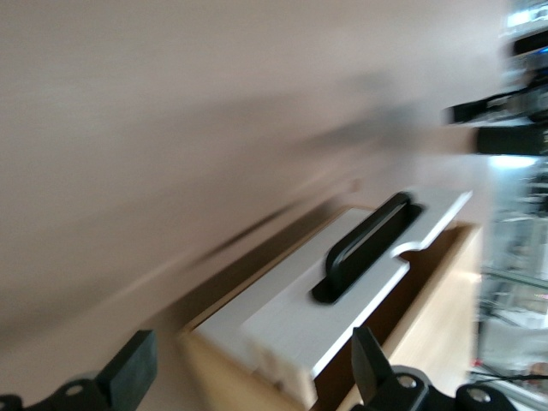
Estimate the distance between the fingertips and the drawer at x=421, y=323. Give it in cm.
Distance is 25.3cm.
